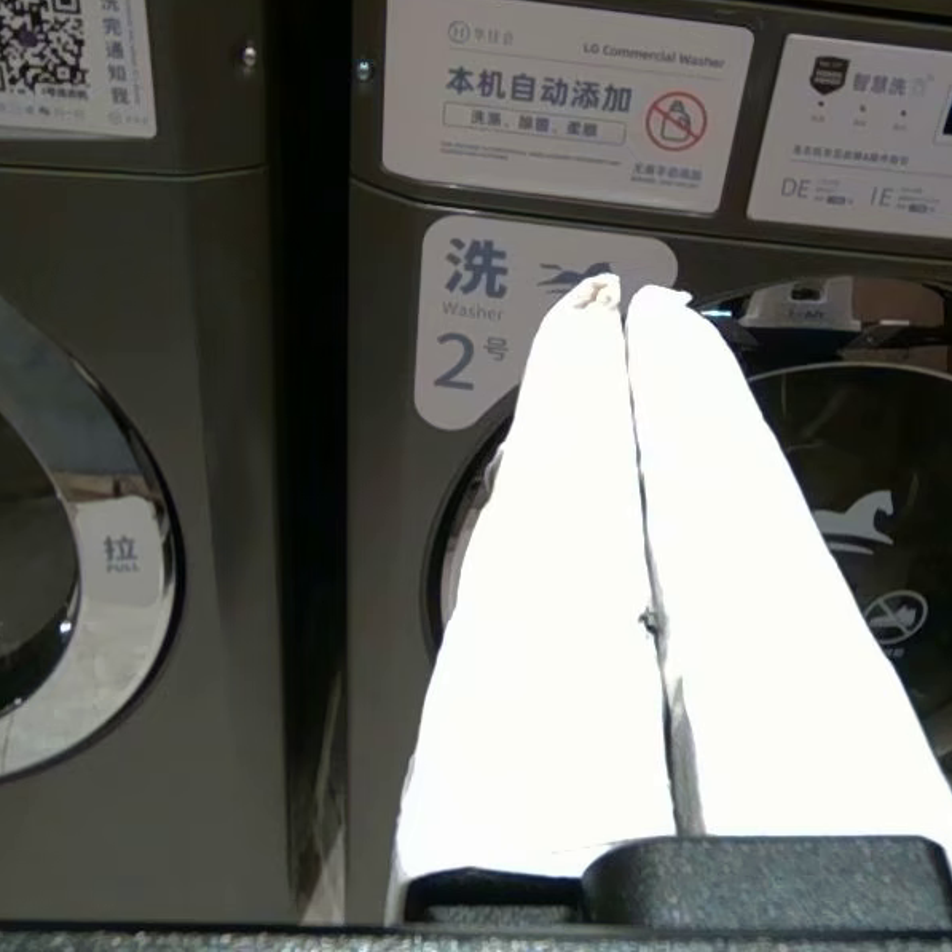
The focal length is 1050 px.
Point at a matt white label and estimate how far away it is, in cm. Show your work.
Pixel: (558, 101)
Edges: (387, 78), (734, 124)
Apparent size = sqrt((734 - 387)^2 + (124 - 78)^2) = 350 px
Actual size: about 19.2 cm
Distance from the camera = focal length * actual size / apparent size = 1050 * 19.2 / 350 = 57.6 cm
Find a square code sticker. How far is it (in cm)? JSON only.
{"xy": [48, 24], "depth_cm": 54.9}
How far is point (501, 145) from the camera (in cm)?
58.2
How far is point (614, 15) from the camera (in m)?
0.540
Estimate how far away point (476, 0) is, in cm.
54.2
